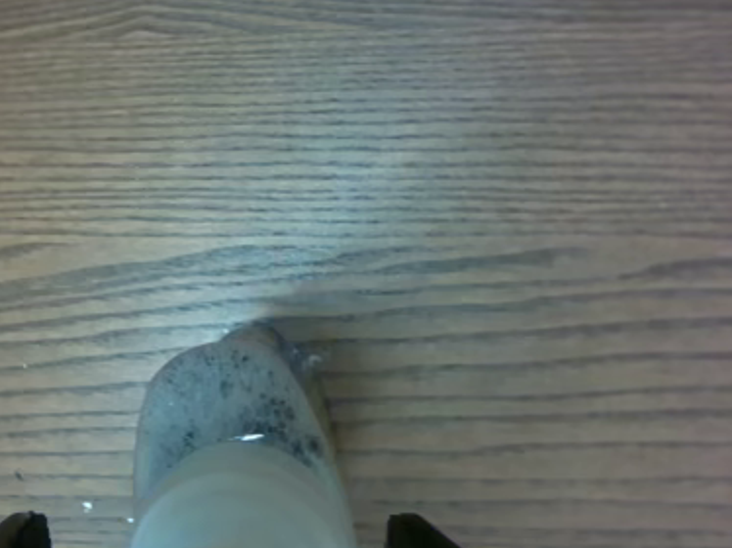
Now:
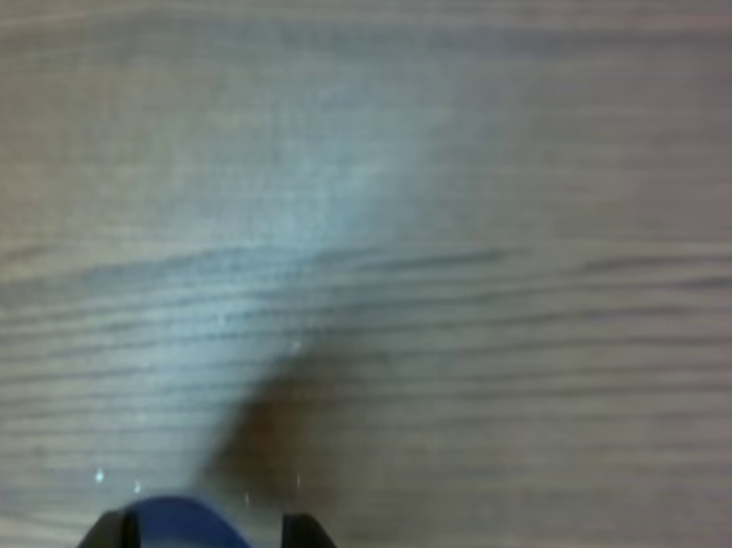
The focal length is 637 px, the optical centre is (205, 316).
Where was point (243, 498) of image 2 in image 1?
hidden
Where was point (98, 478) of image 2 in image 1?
[86, 507]
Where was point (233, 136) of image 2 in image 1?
[241, 119]
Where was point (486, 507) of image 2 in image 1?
[531, 546]
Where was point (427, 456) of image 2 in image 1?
[463, 486]
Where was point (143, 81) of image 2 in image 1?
[140, 58]
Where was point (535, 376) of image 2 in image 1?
[588, 395]
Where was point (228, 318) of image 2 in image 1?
[235, 325]
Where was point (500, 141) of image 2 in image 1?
[546, 124]
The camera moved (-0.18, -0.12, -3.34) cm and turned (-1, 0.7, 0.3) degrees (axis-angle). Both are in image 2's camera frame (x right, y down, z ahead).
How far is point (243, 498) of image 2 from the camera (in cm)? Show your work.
Match in image 1: hidden, so can't triangulate
Depth ≈ 27.7 cm
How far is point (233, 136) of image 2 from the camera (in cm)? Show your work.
Match in image 1: (241, 119)
Lens distortion: small
Without the rotation = (241, 119) rotated by (1, -0.7, -0.3) degrees = (232, 107)
Parallax in y = 107 − 136 = -29 px
Pixels from centre = 107 − 316 = -209 px
Depth = (focal length × move down − pixels from centre × move ahead) / parallax = (637 × (-0.12) − (-209) × (-3.34)) / (-29) = (-76.44 − 698.06) / (-29) = -774.5 / (-29) = 26.7 cm
